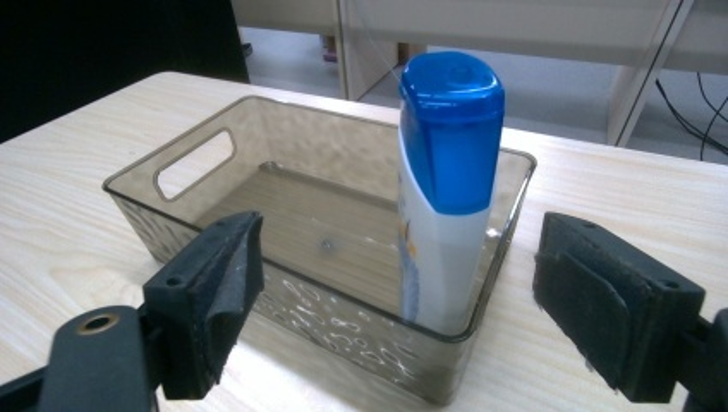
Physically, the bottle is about 115 mm in length.
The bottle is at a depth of 118 mm.
